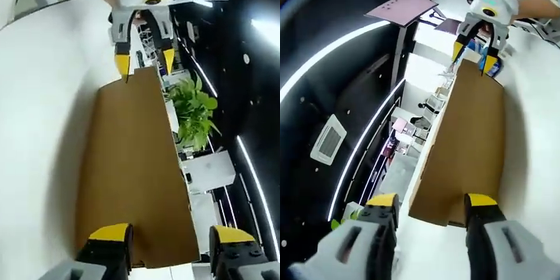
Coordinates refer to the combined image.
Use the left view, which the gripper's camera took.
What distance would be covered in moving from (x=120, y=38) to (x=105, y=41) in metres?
0.211

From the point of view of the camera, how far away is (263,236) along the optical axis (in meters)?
3.133

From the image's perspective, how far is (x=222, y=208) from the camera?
17.023ft

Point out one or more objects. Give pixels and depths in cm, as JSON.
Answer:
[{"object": "green plant", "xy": [194, 115], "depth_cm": 72.5}]

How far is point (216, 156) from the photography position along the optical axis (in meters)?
5.040

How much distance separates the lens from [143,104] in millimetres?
212

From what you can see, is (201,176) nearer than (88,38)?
No

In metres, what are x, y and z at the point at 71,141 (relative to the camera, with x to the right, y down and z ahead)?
(-0.081, 0.001, 0.182)

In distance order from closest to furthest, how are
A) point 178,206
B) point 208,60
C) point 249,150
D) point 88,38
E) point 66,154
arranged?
point 178,206 < point 66,154 < point 88,38 < point 249,150 < point 208,60

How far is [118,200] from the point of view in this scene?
0.460 feet

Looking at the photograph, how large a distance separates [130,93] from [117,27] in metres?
0.109

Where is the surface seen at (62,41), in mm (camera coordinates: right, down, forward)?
(-118, -142, 190)

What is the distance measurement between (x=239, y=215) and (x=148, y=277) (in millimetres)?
6037

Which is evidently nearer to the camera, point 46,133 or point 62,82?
point 46,133

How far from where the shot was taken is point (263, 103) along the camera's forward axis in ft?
7.919

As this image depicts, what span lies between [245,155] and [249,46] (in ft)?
9.088

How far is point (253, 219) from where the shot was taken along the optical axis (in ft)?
12.471

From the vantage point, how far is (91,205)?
5.87 inches
